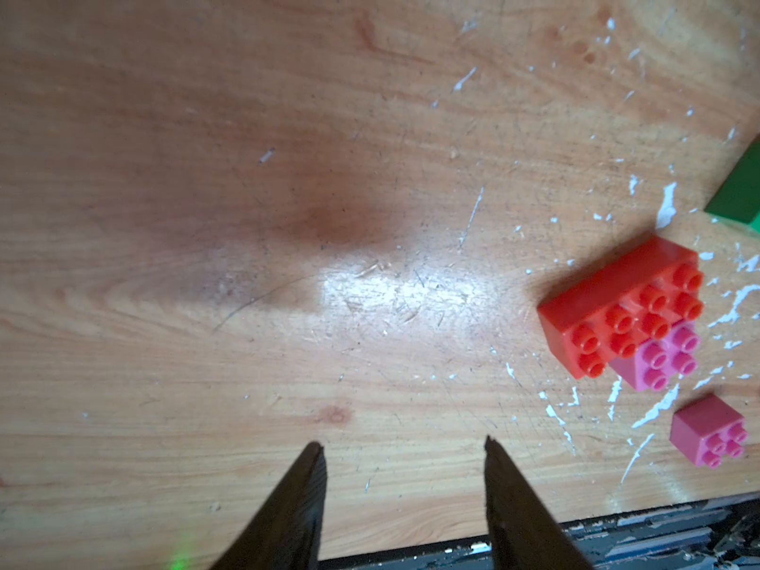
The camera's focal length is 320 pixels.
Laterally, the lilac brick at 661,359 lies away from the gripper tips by 12.4 centimeters to the right.
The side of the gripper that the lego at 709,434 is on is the right.
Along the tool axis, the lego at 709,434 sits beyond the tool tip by 7.4 centimeters.
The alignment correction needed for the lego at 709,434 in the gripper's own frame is 19.5 centimeters to the right and 8.6 centimeters down.
